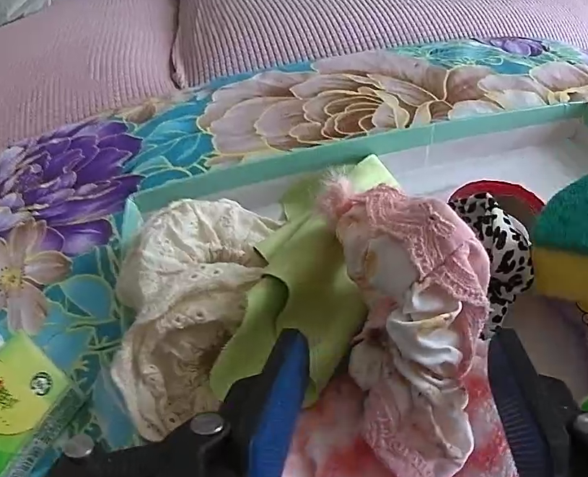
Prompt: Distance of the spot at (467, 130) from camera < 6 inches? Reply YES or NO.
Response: NO

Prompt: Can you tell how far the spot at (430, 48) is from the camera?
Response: roughly 37 centimeters

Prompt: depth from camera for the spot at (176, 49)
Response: roughly 49 centimeters

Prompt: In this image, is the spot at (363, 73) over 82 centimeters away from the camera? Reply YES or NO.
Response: NO

